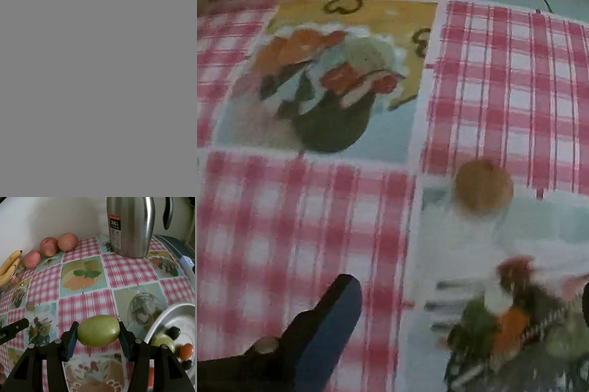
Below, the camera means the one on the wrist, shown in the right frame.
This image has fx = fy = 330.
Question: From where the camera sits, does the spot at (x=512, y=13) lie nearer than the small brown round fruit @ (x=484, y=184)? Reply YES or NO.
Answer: NO

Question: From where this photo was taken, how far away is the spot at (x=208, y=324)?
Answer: 15.0 cm

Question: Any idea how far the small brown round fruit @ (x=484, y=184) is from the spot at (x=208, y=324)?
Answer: 16.1 cm

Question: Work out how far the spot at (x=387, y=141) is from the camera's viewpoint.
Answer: 16.6 cm

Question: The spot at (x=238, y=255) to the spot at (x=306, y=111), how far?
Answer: 8.4 cm

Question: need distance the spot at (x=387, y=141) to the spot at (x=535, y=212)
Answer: 8.3 cm

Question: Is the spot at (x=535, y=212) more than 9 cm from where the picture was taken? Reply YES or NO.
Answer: YES

